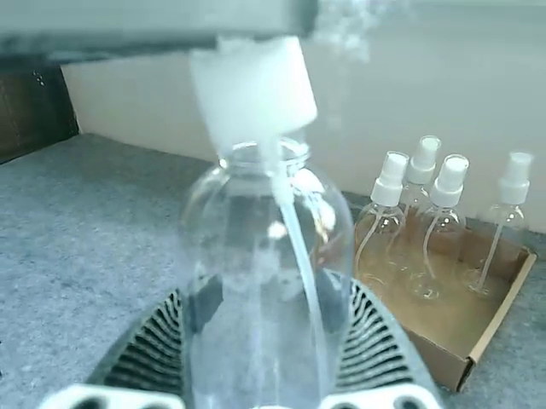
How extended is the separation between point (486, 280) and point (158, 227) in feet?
1.223

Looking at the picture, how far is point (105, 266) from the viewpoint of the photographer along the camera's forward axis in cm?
42.1

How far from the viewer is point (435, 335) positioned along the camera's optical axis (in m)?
0.331

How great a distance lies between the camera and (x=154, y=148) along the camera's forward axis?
2.294 feet

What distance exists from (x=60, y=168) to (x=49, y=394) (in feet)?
1.476

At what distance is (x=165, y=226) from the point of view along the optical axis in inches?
19.16

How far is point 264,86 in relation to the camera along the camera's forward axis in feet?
0.278

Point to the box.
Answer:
(499,311)

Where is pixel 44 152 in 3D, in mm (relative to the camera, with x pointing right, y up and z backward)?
(-433, 96, -704)

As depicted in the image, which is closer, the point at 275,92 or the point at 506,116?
the point at 275,92

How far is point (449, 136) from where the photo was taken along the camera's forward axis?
1.473 feet

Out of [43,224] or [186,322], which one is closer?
[186,322]

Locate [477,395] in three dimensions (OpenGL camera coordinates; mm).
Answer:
(144, -141, -284)

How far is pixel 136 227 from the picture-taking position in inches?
19.14

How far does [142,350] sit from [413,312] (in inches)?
12.37

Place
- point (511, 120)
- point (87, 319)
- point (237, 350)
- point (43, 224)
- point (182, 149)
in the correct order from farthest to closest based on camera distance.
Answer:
1. point (182, 149)
2. point (43, 224)
3. point (511, 120)
4. point (87, 319)
5. point (237, 350)

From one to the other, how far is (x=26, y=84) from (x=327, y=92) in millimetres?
541

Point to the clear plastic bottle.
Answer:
(264, 256)

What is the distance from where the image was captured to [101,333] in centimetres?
34.2
